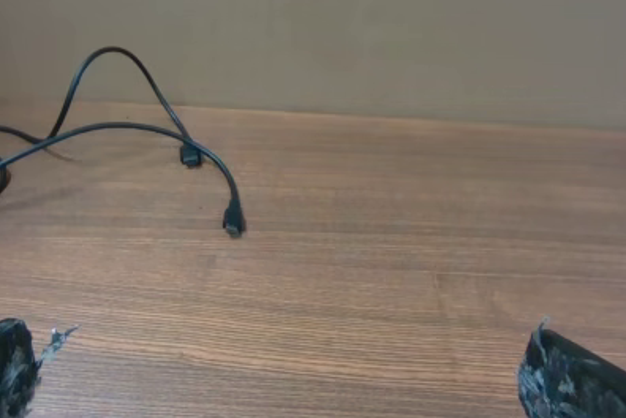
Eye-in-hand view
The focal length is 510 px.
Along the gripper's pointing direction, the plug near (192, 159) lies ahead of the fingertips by 391 mm.
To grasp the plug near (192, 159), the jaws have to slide left.
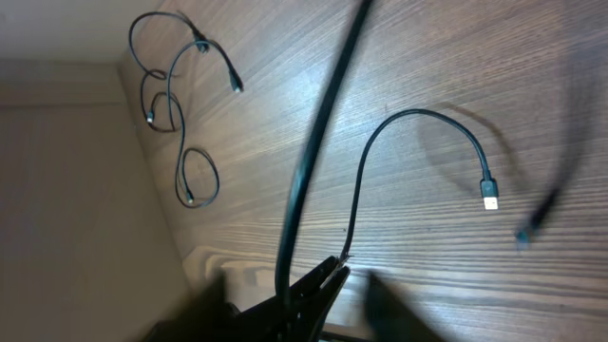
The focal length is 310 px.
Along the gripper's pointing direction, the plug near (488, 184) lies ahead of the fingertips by 236 mm.
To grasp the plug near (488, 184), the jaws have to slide right.
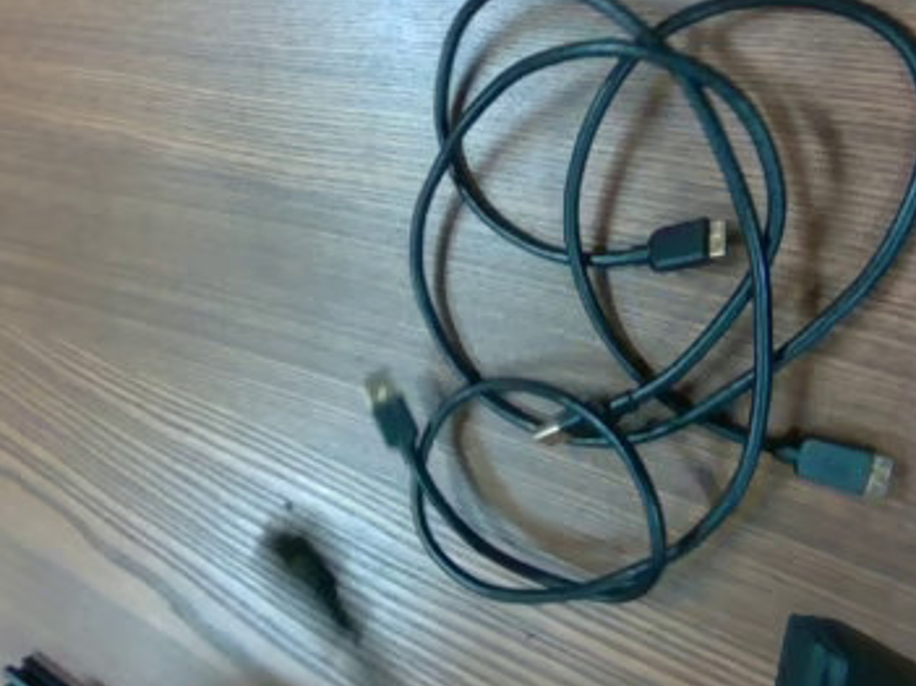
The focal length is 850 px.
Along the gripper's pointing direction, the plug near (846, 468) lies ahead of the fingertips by 157 mm.
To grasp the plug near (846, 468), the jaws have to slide right.
